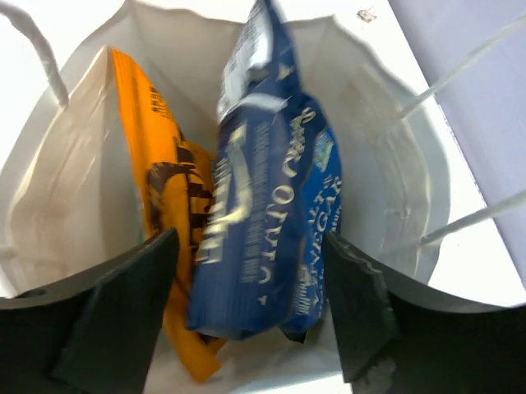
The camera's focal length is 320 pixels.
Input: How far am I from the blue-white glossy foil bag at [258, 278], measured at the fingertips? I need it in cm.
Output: 2
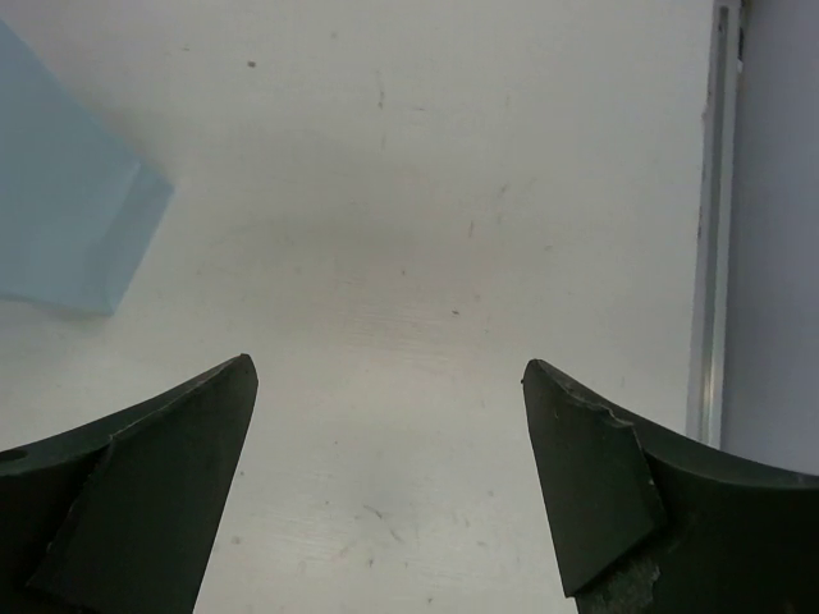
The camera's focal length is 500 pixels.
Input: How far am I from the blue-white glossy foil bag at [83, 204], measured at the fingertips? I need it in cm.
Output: 27
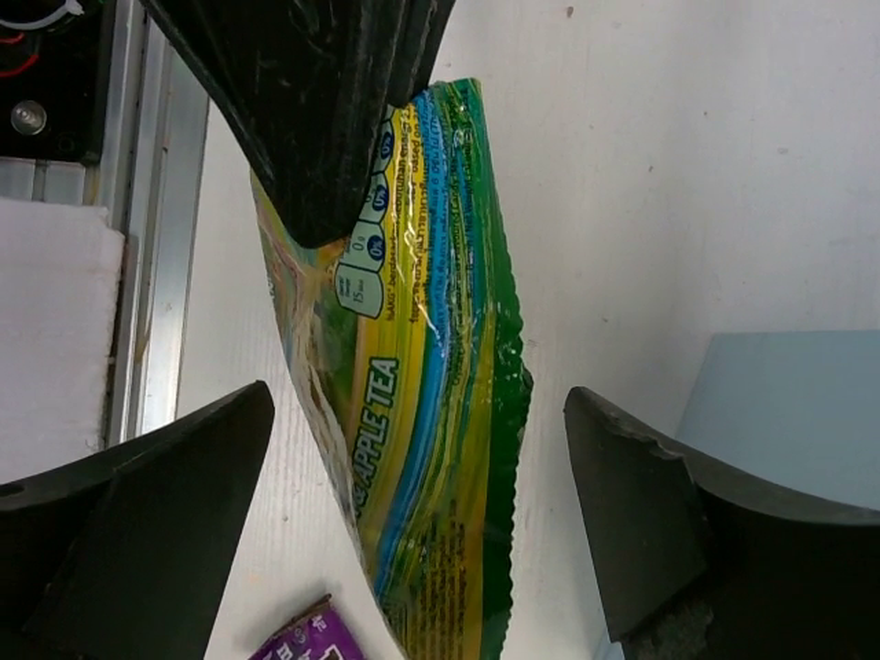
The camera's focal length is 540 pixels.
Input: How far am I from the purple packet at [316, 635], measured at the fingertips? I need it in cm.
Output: 21
